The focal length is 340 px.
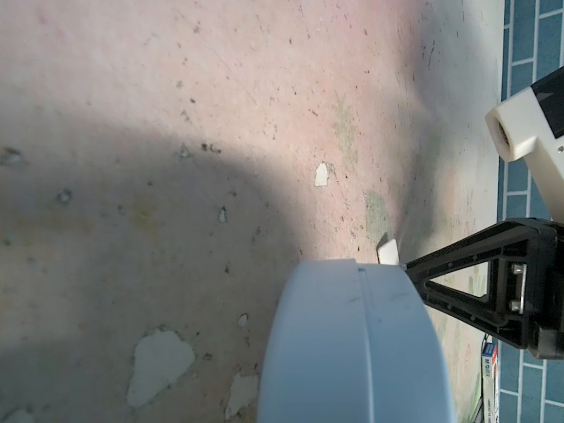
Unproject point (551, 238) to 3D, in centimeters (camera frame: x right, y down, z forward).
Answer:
(14.7, 1.3, 16.3)

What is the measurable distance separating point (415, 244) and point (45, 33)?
22.3 centimetres

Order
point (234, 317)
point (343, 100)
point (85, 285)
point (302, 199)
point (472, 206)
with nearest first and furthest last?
point (85, 285) < point (234, 317) < point (302, 199) < point (343, 100) < point (472, 206)

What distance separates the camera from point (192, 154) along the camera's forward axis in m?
0.112

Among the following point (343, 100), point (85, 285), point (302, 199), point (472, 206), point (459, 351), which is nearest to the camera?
point (85, 285)

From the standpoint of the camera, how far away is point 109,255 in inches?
3.74

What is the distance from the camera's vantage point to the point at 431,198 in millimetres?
275

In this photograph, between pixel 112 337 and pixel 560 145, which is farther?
pixel 560 145

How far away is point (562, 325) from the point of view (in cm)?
14.3

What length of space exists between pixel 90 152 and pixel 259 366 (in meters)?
0.083

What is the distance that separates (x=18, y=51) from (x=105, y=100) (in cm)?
1.6

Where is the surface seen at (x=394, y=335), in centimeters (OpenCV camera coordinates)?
(2.6, 2.7, 7.4)

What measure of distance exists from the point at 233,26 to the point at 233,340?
97mm

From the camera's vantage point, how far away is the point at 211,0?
0.391 feet

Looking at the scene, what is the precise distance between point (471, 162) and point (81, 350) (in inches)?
15.86

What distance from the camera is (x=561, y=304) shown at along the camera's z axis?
0.476 feet

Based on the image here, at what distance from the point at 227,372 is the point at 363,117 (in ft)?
0.446

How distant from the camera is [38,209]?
0.086m

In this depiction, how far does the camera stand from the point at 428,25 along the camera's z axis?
0.260 m

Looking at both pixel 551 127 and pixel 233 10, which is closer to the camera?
pixel 233 10

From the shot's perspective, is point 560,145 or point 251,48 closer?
point 251,48

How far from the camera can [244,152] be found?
127 mm

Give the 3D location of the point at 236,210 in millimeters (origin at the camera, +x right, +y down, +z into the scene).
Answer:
(-14, 1, 124)
